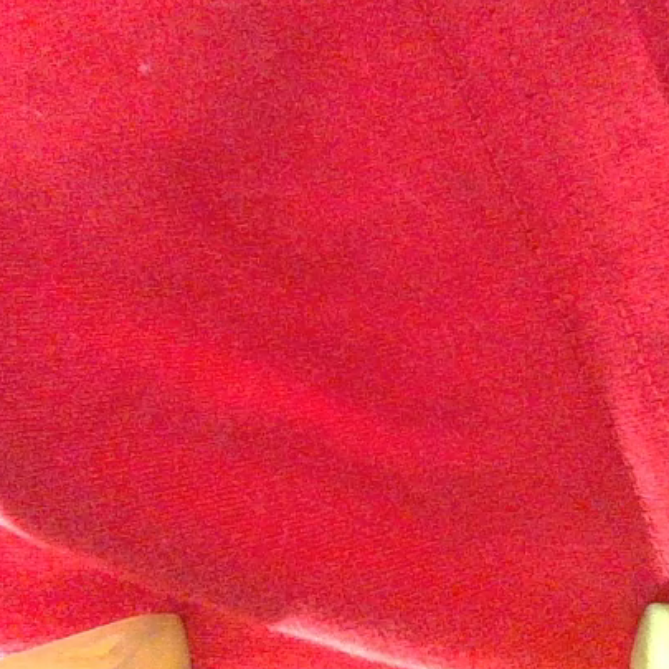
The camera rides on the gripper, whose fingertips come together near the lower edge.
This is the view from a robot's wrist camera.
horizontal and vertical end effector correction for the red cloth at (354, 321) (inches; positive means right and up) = 0, 2
